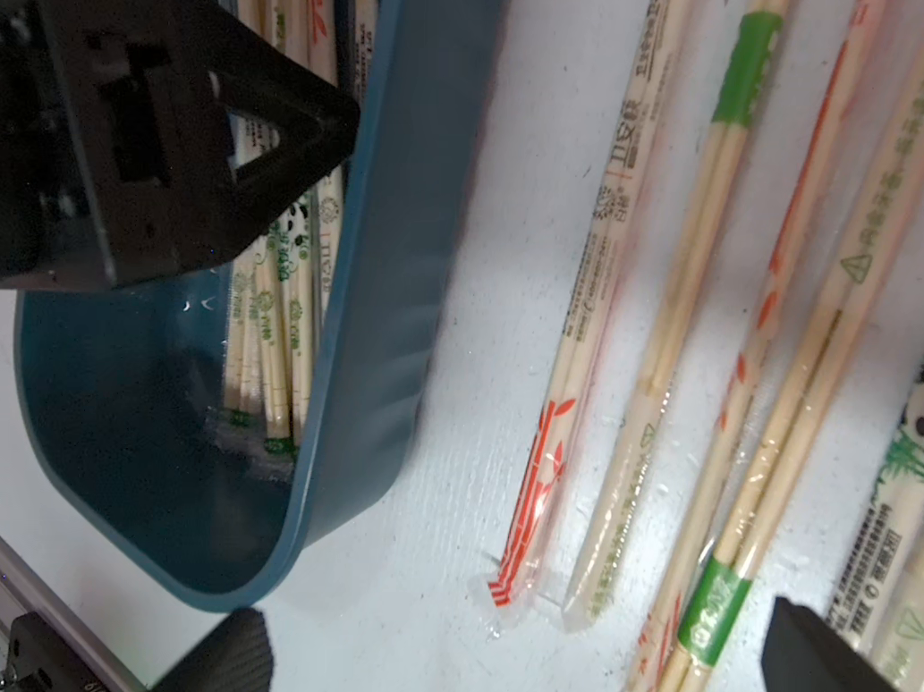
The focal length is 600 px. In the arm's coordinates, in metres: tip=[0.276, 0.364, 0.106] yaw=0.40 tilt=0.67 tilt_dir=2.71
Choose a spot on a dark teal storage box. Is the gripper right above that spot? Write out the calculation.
Dark teal storage box: pixel (115, 356)
Spot straight below the gripper: (680, 491)
Gap right in the image: about -0.241 m
Gap up in the image: about 0.027 m
Image right, in the arm's axes = (cos(yaw), sin(yaw)) = (cos(0.40), sin(0.40)) = (0.921, 0.389)
Image up, in the arm's axes = (-sin(yaw), cos(yaw)) = (-0.389, 0.921)
Move = gap right * image right + gap up * image up = -0.241 * (0.921, 0.389) + 0.027 * (-0.389, 0.921) = (-0.232, -0.069) m
New position = tip + move = (0.276, 0.364) + (-0.232, -0.069) = (0.044, 0.295) m
Distance to move = sqrt((-0.232)^2 + (-0.069)^2) = 0.242 m
Lined up (within 0.02 m)? 0.242 >= 0.02, so no
